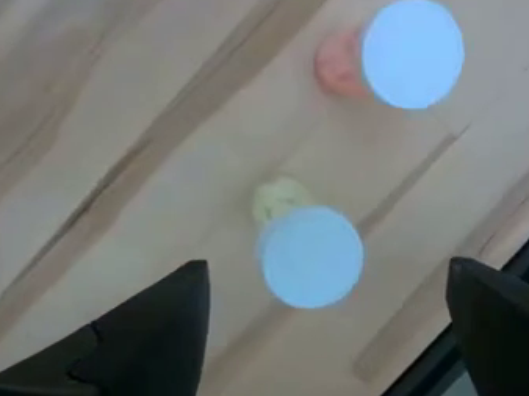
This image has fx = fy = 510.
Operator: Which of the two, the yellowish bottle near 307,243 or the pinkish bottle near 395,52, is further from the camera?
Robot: The yellowish bottle.
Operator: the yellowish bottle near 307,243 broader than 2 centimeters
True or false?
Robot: True.
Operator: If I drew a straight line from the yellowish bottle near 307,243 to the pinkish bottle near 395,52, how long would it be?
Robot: 5.9 centimeters.
